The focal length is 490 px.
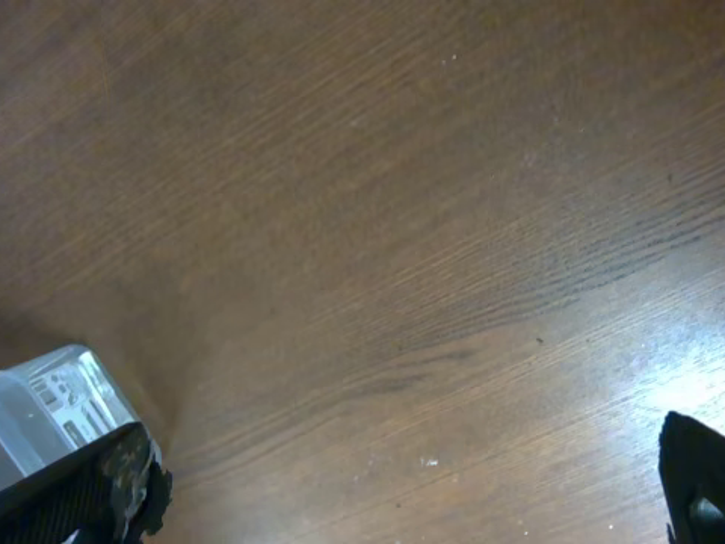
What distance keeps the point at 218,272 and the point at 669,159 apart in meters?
0.297

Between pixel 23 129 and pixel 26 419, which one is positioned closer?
pixel 26 419

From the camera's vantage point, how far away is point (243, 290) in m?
0.341

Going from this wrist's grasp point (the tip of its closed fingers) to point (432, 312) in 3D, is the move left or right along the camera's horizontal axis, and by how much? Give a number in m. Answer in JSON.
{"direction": "right", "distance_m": 0.042}

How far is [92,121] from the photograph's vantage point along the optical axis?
0.334m

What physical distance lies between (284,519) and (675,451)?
349 millimetres

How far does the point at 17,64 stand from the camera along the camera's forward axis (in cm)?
33.4

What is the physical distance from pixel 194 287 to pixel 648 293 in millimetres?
302

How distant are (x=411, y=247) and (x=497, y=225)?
56 millimetres

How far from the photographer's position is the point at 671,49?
27.2 cm

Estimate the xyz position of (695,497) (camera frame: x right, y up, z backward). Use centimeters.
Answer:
(5.6, -3.8, -7.9)

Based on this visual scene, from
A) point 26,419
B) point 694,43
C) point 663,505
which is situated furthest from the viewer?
point 663,505

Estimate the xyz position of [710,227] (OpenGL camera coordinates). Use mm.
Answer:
(213, 27, -288)

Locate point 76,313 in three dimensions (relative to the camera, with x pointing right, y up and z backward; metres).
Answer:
(-0.208, -0.030, -0.365)

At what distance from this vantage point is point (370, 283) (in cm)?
32.7

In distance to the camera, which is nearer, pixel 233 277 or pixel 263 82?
pixel 263 82

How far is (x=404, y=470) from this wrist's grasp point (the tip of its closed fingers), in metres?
0.280

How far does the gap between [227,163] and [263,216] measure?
1.63 inches

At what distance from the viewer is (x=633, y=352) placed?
1.017 ft

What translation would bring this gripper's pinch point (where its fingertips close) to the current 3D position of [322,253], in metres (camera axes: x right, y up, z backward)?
(-0.031, 0.047, -0.233)

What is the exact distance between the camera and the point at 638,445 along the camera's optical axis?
32.2cm

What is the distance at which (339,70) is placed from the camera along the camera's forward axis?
30.2cm

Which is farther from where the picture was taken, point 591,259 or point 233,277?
point 233,277

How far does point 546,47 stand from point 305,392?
272mm

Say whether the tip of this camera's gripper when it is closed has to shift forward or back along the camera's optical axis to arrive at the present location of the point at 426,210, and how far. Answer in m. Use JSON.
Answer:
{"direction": "forward", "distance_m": 0.217}

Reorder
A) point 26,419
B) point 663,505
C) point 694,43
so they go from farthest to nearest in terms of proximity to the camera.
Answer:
1. point 663,505
2. point 26,419
3. point 694,43

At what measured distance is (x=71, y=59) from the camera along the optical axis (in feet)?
1.074
